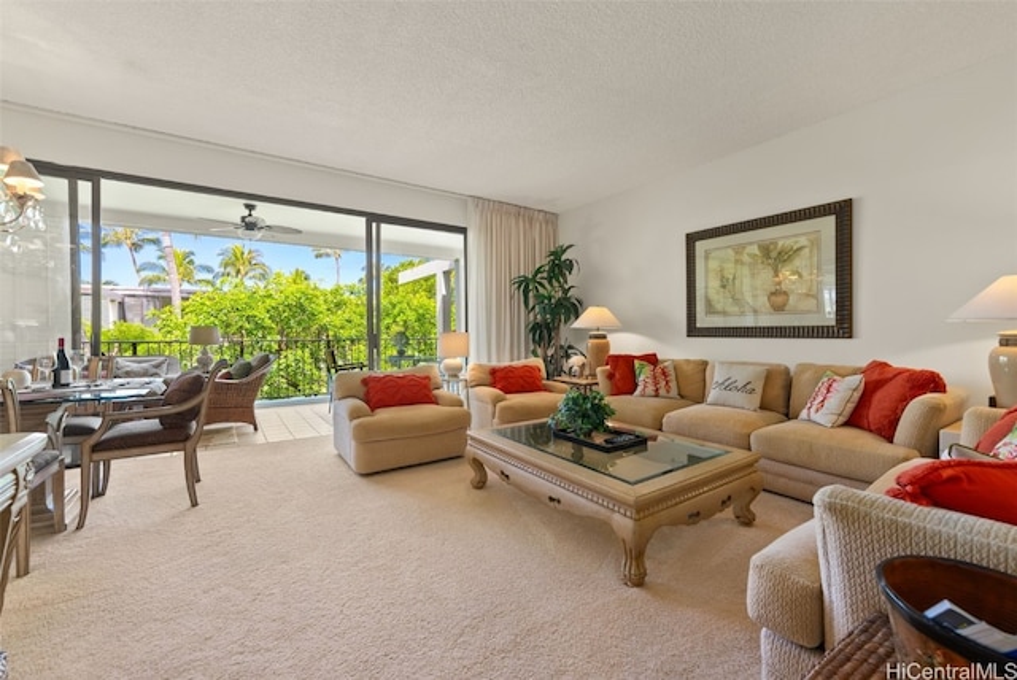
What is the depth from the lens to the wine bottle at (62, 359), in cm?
269.5
